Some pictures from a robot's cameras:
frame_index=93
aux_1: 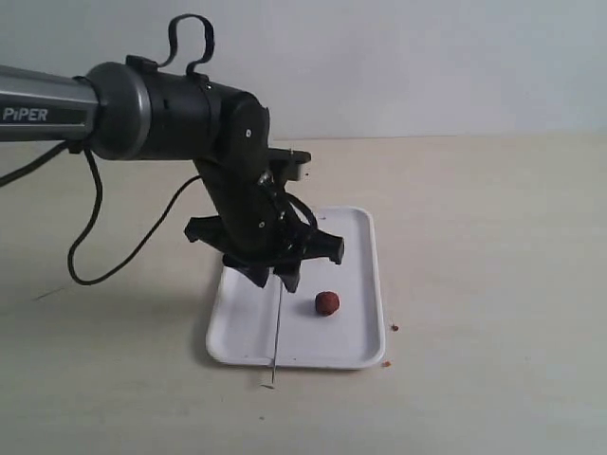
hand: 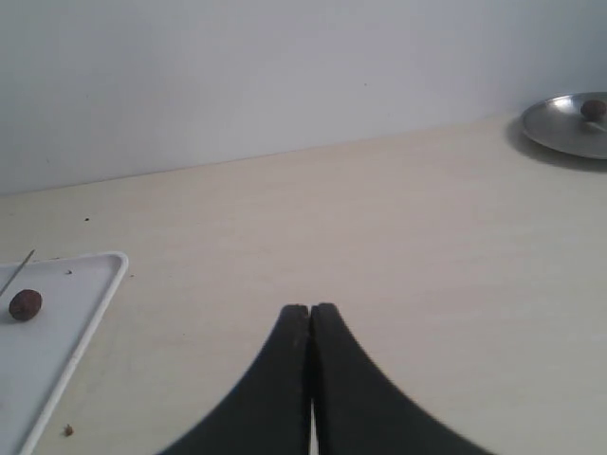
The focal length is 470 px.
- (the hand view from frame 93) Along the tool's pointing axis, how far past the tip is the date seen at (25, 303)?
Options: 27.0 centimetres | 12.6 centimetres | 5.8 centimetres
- 27.0 centimetres
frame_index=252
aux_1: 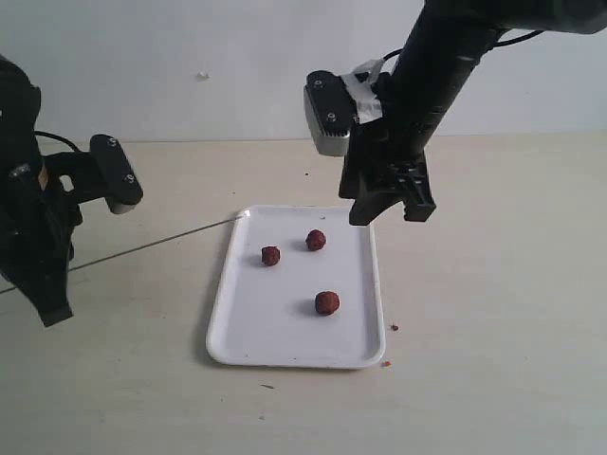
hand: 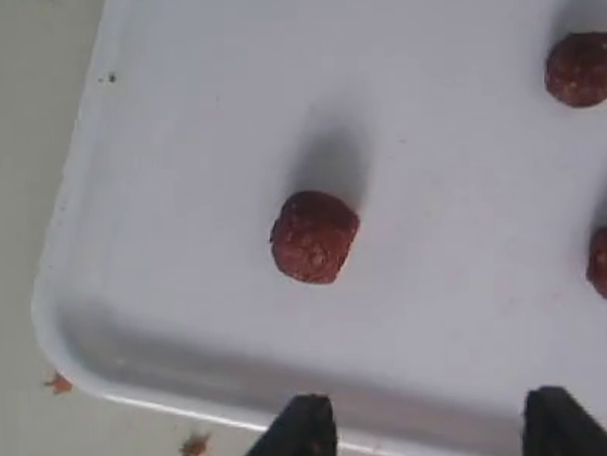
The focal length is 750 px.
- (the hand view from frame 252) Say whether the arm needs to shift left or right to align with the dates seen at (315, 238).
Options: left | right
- left
